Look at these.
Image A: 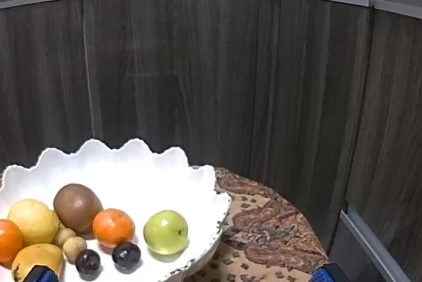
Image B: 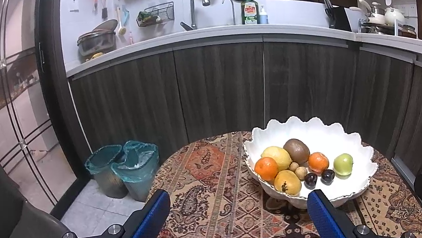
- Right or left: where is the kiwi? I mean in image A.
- left
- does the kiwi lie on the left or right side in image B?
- right
